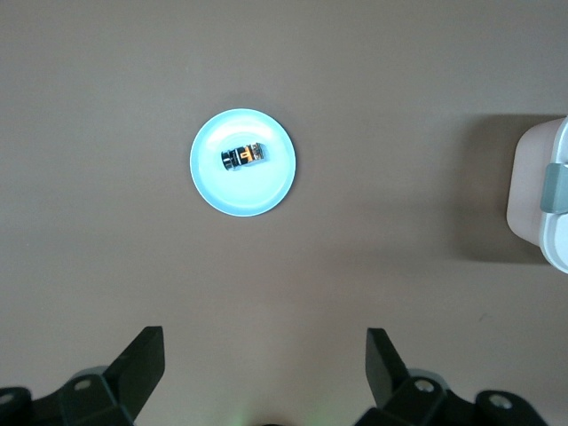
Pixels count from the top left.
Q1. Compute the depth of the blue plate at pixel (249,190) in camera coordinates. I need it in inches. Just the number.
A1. 24.3

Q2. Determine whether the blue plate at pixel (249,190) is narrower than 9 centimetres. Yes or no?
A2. No.

